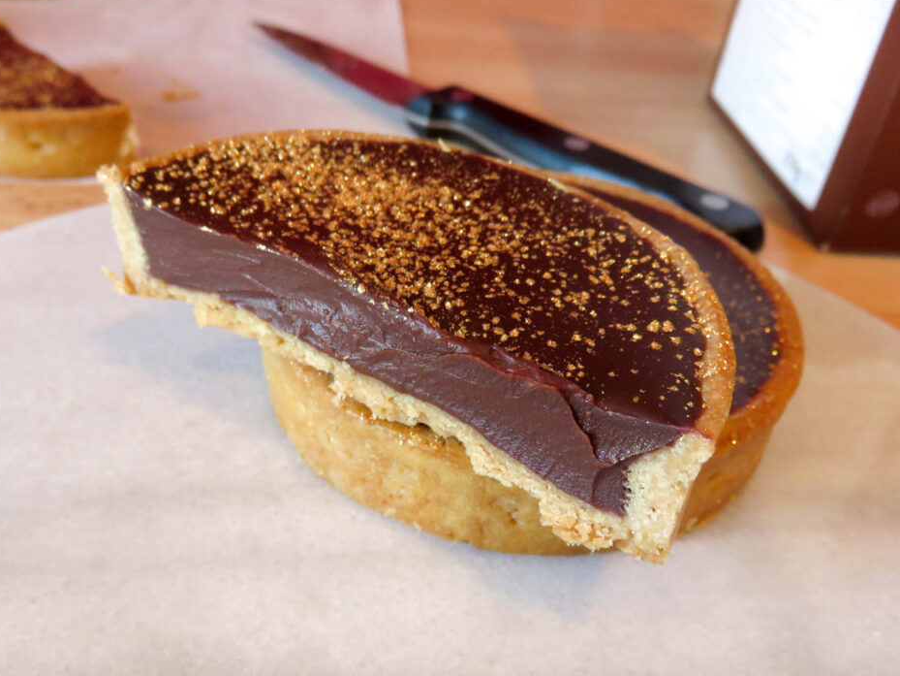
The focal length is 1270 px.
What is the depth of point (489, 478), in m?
0.169
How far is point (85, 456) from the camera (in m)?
0.185
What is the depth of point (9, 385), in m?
0.195
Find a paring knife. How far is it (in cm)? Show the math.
Location: (520, 138)
Opposite edges: (255, 22), (762, 229)
Apparent span = √((762 − 255)² + (229 − 22)²) = 548 px
Real span ≈ 11.1 cm
Distance from the camera = focal length × real span / apparent span = 1270 × 11.1 / 548 = 25.7 cm
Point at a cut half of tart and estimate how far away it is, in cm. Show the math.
Location: (452, 311)
Opposite edges: (100, 172), (715, 431)
Apparent span = √((715 − 100)² + (431 − 172)²) = 667 px
Real span ≈ 9.0 cm
Distance from the camera = focal length × real span / apparent span = 1270 × 9.0 / 667 = 17.1 cm
